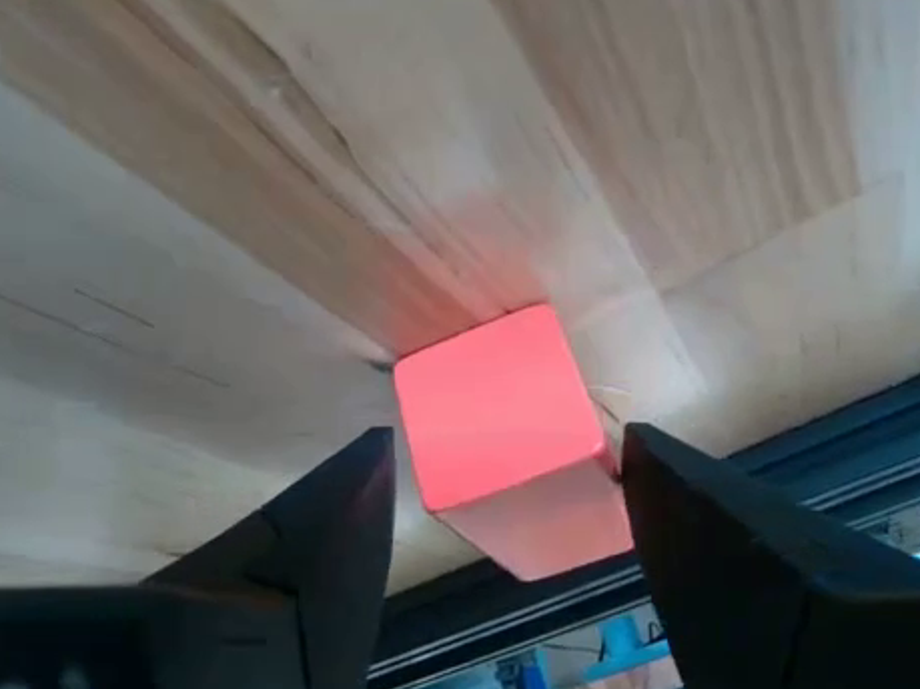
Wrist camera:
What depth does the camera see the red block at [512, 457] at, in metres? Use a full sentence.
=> The red block at [512, 457] is at a depth of 0.099 metres.
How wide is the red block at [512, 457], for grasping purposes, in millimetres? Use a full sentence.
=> The physical width of the red block at [512, 457] comes out to 29 millimetres.
